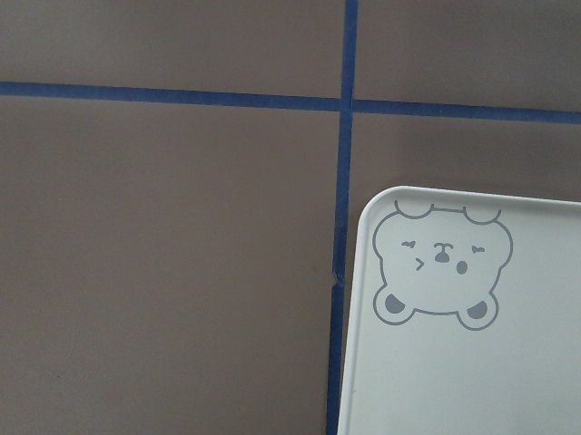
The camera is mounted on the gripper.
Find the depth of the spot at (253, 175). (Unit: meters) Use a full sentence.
The spot at (253, 175) sits 0.327 m from the camera.

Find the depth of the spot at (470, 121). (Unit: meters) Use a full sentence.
The spot at (470, 121) sits 0.333 m from the camera.

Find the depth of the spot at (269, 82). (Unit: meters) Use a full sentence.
The spot at (269, 82) sits 0.323 m from the camera.

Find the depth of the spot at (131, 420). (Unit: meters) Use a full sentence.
The spot at (131, 420) sits 0.334 m from the camera.

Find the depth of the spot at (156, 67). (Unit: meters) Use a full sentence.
The spot at (156, 67) sits 0.318 m from the camera.

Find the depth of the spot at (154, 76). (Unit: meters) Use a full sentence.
The spot at (154, 76) sits 0.318 m from the camera.

